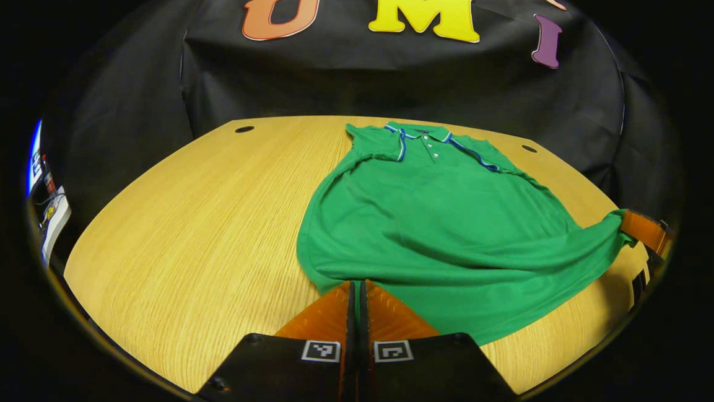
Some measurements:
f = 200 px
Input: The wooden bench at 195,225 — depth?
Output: 17.6 centimetres
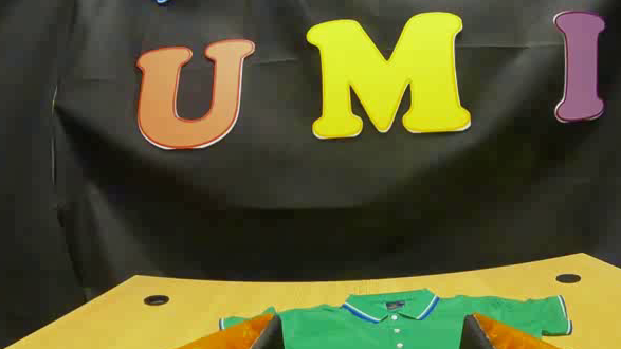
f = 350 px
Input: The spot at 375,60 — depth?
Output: 65.5 centimetres
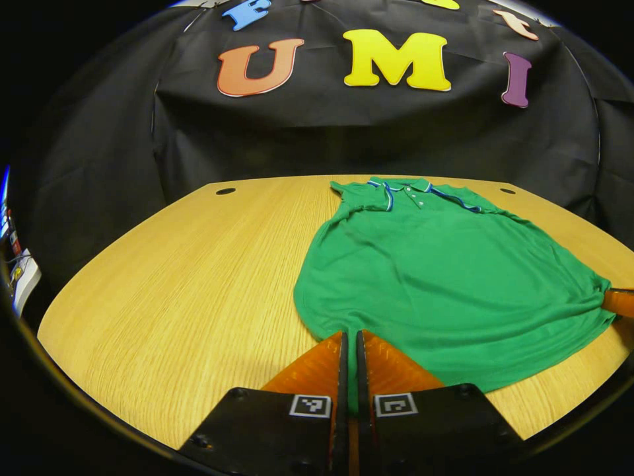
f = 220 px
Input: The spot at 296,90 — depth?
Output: 50.1 centimetres
